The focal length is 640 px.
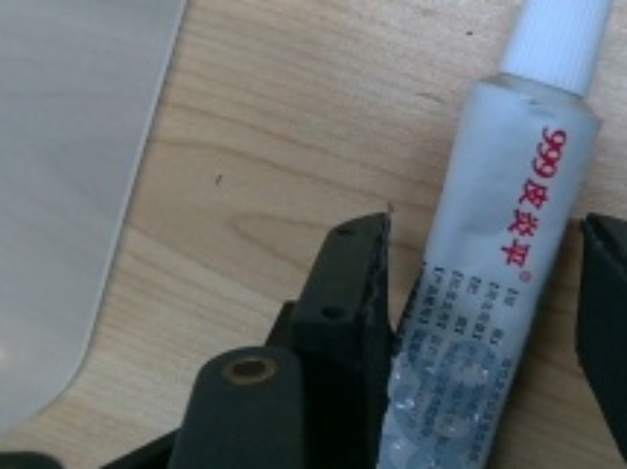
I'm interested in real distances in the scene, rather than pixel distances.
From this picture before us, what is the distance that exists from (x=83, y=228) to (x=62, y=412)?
0.129 feet

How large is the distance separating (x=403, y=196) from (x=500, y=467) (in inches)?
2.18

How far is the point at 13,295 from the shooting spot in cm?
14.1

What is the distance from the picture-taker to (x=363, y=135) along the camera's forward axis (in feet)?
0.387

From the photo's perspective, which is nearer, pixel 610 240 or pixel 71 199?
pixel 610 240

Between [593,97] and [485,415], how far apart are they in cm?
5.9

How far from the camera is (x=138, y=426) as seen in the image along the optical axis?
13.8 cm

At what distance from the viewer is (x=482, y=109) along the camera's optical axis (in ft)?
0.309

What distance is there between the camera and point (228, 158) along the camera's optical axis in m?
0.126

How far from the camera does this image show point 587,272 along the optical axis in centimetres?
8.5

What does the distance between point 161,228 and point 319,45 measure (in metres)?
0.047

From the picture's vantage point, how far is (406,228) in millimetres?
118

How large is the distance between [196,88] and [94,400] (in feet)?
0.220

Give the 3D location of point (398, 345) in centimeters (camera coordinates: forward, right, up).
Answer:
(10.5, 1.4, -1.8)

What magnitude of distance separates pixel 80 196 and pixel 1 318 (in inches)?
1.23

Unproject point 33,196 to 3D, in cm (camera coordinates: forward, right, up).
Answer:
(13.7, -5.4, 0.8)

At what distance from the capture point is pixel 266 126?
0.403 ft

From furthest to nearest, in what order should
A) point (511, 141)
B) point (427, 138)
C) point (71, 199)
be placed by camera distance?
point (71, 199), point (427, 138), point (511, 141)

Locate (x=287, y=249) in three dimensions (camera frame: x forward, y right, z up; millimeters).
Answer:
(125, -4, -3)

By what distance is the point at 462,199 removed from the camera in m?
0.096

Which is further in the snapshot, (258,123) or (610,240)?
(258,123)

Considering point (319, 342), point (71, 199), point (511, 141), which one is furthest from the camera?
point (71, 199)

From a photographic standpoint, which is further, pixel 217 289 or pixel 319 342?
pixel 217 289
